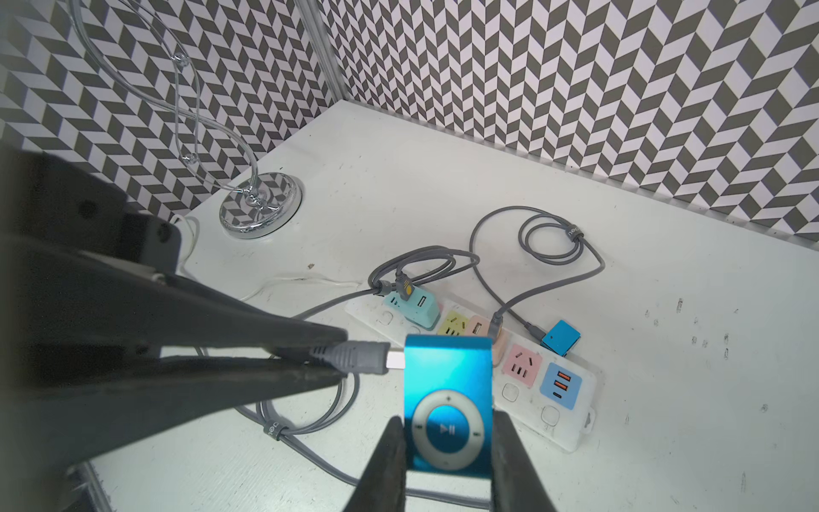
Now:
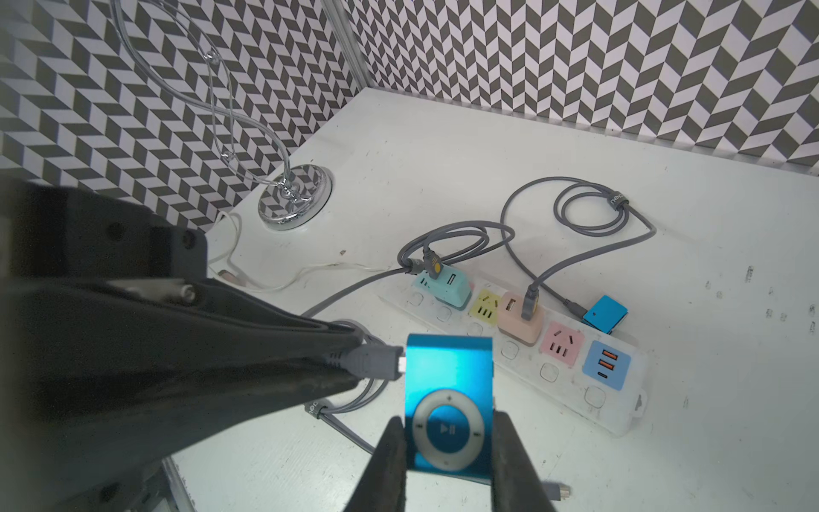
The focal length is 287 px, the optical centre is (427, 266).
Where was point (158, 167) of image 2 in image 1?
[104, 163]
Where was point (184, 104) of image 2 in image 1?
[140, 99]
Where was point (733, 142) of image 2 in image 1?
[669, 188]
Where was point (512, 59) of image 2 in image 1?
[485, 93]
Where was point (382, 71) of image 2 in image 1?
[359, 86]
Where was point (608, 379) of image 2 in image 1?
[562, 398]
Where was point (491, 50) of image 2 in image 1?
[466, 82]
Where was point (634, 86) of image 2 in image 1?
[590, 131]
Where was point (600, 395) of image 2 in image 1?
[555, 414]
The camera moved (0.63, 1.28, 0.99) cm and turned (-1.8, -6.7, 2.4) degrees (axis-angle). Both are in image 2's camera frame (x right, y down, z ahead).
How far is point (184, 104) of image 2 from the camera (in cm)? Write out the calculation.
Match in image 1: (140, 99)
Lens distortion: small, but non-square pixels can throw off triangulation
Estimated depth ≈ 52.5 cm
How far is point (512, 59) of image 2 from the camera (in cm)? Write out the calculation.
Match in image 1: (485, 93)
Lens distortion: small, but non-square pixels can throw off triangulation
Estimated depth ≈ 47.2 cm
